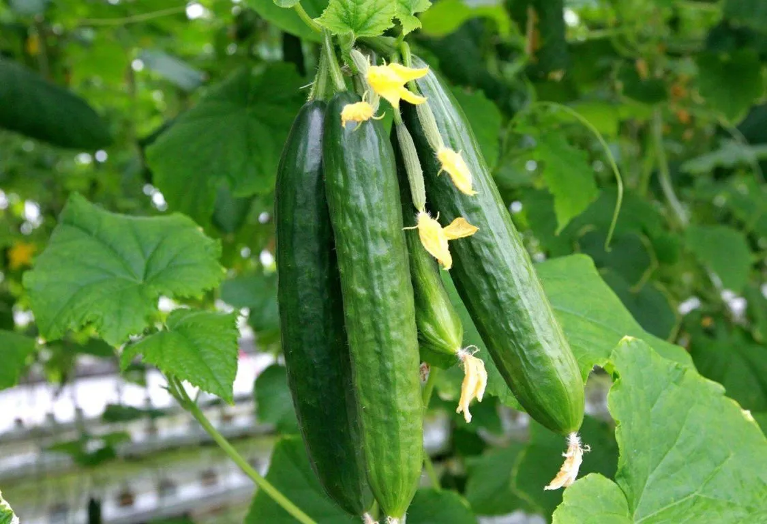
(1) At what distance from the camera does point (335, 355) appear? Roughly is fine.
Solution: Approximately 46 cm
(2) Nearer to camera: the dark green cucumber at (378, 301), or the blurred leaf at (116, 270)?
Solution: The dark green cucumber
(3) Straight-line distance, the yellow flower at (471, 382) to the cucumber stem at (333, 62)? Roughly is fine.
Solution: Approximately 14 cm
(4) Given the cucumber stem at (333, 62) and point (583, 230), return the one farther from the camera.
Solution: Point (583, 230)
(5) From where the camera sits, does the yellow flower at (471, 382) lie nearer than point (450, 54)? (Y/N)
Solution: Y
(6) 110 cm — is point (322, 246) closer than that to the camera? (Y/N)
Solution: Y
